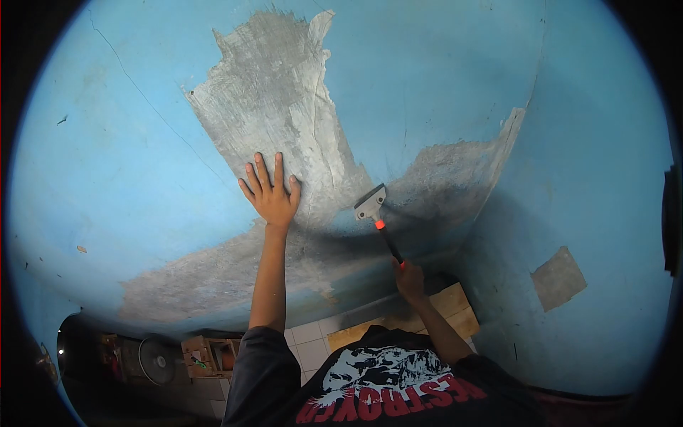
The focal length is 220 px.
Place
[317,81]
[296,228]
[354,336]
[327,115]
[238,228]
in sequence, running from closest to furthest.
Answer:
1. [317,81]
2. [327,115]
3. [238,228]
4. [296,228]
5. [354,336]

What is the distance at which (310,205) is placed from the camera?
534 mm

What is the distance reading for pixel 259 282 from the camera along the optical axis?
40.3 centimetres

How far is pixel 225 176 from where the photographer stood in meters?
0.373

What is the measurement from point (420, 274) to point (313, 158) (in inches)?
16.27

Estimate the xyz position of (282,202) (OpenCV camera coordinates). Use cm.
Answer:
(-13.1, -3.8, 44.4)

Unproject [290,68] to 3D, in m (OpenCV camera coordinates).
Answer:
(-0.079, -0.220, 0.254)

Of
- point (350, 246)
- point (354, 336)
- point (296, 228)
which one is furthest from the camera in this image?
point (354, 336)

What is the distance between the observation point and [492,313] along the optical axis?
1.135 meters

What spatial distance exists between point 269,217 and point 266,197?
0.058 metres

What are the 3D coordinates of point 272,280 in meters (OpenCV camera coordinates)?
(-0.145, 0.120, 0.408)

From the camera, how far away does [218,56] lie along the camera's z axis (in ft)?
0.644

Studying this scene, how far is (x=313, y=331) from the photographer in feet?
6.271

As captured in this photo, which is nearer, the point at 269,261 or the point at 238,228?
the point at 269,261

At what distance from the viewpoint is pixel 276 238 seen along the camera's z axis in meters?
0.454

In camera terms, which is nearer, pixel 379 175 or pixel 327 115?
pixel 327 115

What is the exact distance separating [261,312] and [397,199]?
0.477 meters

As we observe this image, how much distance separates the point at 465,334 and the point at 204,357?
1.843 metres

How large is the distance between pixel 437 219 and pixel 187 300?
121.1 cm

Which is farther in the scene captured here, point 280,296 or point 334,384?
point 280,296

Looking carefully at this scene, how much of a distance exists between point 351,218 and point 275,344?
0.412 metres

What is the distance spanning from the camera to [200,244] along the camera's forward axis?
0.509m

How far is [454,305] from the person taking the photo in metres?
1.339
